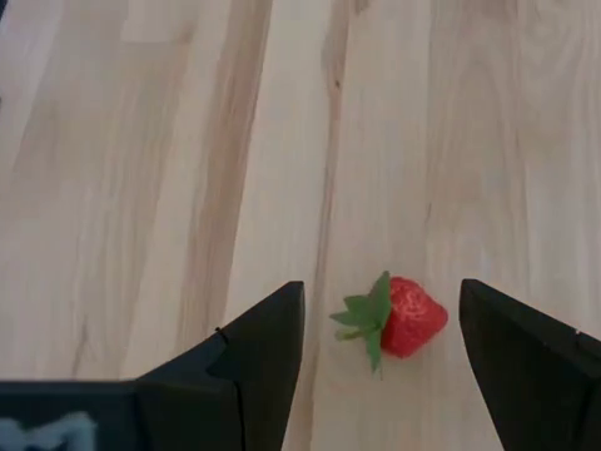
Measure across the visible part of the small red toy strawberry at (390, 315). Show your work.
Actual size ≈ 3.1 cm
Edges: (365, 341), (420, 286)
Size in the image = √((420 - 365)² + (341 - 286)²) = 78 px
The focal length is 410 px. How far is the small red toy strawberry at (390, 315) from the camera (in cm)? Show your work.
Distance = focal length · actual size / size in the image = 410 · 3.1 / 78 = 16.3 cm
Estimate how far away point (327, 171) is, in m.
0.208
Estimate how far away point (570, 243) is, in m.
0.184
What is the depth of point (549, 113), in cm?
20.3
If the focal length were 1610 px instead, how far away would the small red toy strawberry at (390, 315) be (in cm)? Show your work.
Distance = focal length · actual size / size in the image = 1610 · 3.1 / 78 = 64.0 cm
